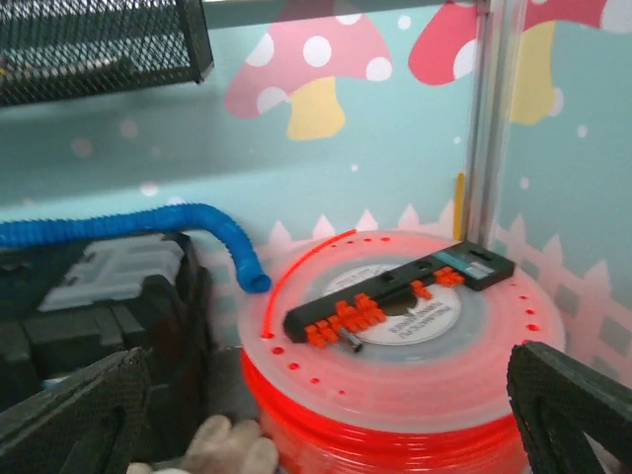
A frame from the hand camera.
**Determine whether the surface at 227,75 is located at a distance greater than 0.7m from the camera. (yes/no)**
no

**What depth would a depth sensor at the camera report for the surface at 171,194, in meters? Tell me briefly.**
Maybe 0.465m.

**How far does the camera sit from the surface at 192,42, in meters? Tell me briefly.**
Close to 0.276m.

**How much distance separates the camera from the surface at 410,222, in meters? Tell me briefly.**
0.528m from the camera.

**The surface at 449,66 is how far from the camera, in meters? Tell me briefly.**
The camera is 0.452m from the surface at 449,66.

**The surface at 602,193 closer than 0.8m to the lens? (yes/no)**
yes

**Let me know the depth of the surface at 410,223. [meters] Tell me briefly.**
It's about 0.528m away.

